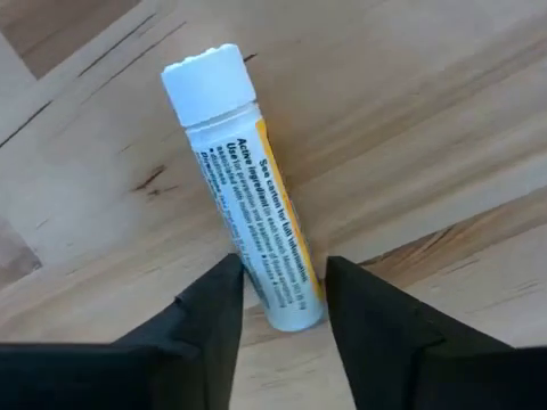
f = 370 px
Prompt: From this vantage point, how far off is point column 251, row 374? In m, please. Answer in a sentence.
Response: The scene depth at point column 251, row 374 is 0.13 m.

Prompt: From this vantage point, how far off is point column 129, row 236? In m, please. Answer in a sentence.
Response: The scene depth at point column 129, row 236 is 0.12 m.

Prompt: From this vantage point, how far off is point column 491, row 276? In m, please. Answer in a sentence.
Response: The scene depth at point column 491, row 276 is 0.11 m.

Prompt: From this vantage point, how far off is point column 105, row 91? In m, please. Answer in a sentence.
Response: The scene depth at point column 105, row 91 is 0.10 m.

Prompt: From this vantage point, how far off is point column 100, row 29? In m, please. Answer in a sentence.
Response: The scene depth at point column 100, row 29 is 0.09 m.

